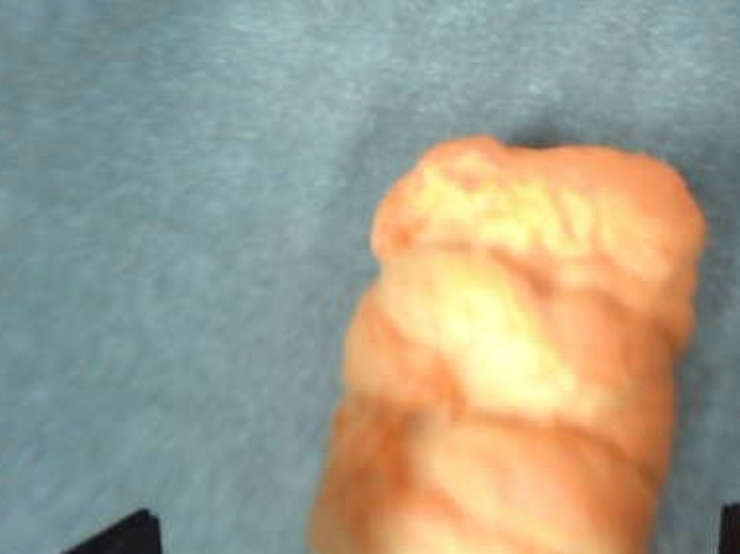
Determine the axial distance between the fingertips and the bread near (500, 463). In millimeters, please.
13 millimeters.
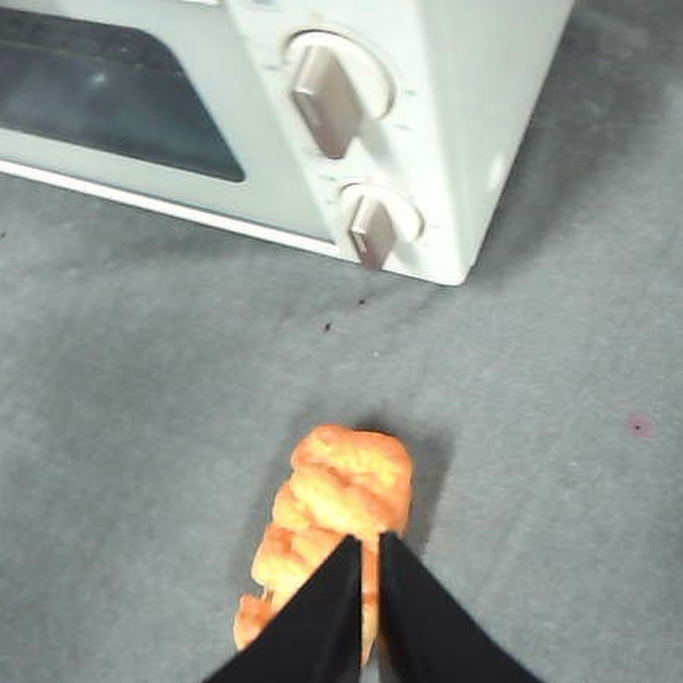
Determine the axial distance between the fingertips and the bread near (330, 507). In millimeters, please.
158 millimeters.
